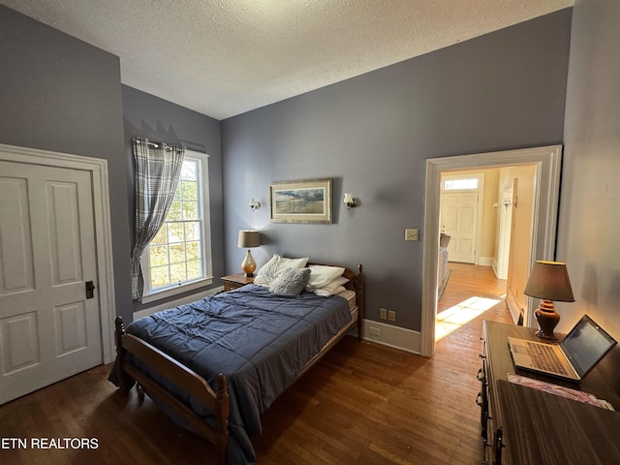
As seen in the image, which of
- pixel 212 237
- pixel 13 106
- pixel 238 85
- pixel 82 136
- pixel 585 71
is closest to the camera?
pixel 585 71

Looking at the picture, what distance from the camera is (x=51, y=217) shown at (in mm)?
2275

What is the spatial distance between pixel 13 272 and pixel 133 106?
7.11 feet

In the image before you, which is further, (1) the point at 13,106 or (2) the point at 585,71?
(1) the point at 13,106

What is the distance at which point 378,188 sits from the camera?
2914mm

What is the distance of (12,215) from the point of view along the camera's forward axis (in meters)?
2.07

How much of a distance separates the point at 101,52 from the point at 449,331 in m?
4.85

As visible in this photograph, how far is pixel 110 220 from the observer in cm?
264

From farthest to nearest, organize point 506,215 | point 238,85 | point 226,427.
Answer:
1. point 506,215
2. point 238,85
3. point 226,427

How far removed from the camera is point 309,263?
3463 millimetres

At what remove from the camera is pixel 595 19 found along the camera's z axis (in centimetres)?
158

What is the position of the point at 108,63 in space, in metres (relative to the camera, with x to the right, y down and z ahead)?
(-1.97, -1.66, 2.55)

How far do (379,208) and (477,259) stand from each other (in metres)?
5.68

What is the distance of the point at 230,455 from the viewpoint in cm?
142

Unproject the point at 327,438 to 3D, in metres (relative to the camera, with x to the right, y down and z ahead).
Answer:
(0.12, 1.40, 1.77)

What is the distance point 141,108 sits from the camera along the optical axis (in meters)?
3.26

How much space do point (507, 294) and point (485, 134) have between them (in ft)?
10.3

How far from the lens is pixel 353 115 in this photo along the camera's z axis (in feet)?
9.91

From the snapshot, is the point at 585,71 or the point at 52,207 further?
the point at 52,207

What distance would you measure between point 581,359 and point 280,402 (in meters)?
1.92

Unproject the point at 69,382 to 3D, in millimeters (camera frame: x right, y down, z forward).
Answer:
(-2176, 1353, 2352)

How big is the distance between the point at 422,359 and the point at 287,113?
11.1 ft

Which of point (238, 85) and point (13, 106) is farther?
point (238, 85)
